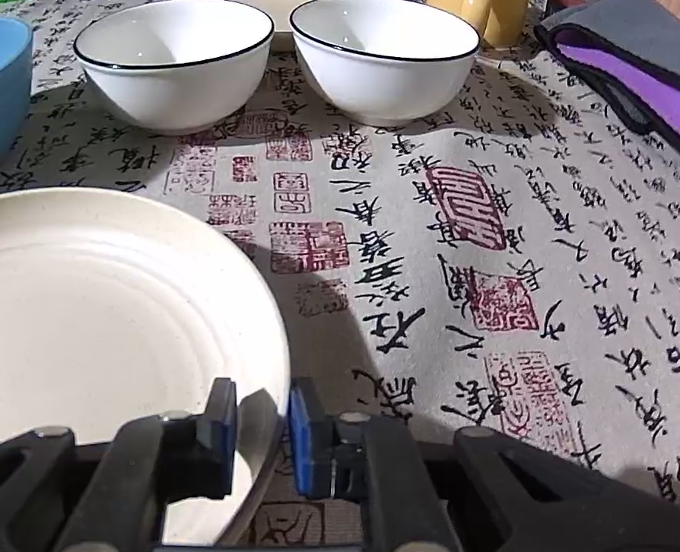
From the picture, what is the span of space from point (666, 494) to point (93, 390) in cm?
21.9

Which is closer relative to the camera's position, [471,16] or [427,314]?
[427,314]

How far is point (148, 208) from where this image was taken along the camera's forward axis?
202 mm

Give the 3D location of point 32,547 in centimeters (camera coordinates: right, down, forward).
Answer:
(-3.7, 3.5, 5.7)

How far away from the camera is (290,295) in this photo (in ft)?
0.802

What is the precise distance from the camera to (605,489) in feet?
0.223

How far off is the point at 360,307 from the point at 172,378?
8.9cm

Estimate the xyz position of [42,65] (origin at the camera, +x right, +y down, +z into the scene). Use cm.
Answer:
(-24.8, -18.0, 40.8)

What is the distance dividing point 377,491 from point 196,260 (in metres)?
0.139

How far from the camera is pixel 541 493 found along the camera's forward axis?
74 millimetres

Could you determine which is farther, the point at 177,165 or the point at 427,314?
the point at 177,165

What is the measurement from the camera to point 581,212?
0.310 meters

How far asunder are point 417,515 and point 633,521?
2.9 centimetres

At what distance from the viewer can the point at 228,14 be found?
34.3cm

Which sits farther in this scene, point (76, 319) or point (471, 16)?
point (471, 16)

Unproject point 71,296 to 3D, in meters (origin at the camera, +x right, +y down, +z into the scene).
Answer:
(-0.100, 0.008, 0.196)

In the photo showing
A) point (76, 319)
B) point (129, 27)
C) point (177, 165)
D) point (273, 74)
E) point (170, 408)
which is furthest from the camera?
point (273, 74)

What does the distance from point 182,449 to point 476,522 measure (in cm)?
5.3

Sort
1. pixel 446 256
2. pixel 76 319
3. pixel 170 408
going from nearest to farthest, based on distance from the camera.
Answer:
pixel 170 408, pixel 76 319, pixel 446 256

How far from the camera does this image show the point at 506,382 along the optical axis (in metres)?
0.221

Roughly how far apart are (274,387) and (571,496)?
0.308 ft

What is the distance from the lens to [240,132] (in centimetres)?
33.6

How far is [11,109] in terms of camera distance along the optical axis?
0.255 metres
